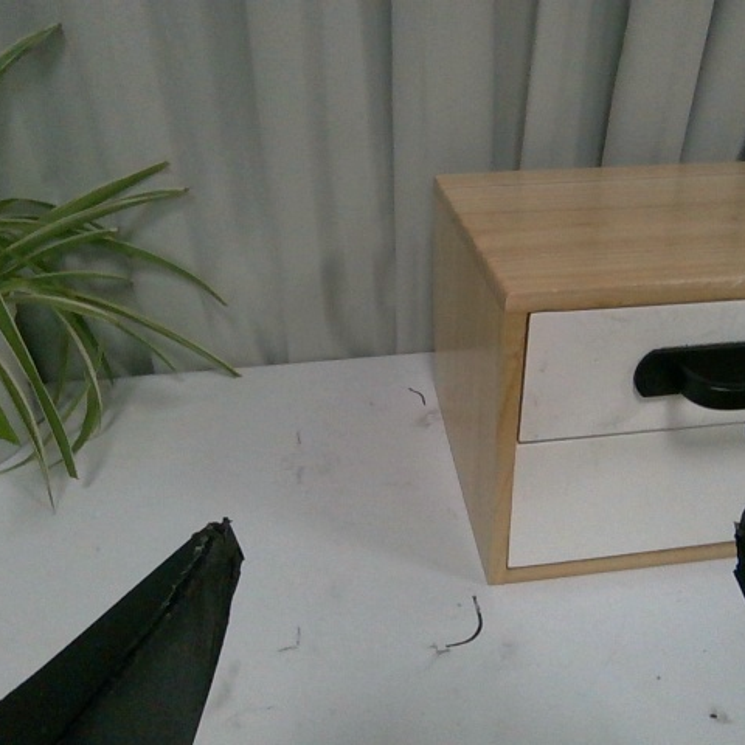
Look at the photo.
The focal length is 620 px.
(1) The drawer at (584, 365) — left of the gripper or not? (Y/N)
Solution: N.
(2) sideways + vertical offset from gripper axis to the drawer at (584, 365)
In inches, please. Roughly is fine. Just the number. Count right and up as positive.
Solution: 3, -3
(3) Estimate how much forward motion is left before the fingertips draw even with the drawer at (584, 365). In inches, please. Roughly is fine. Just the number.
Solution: 8
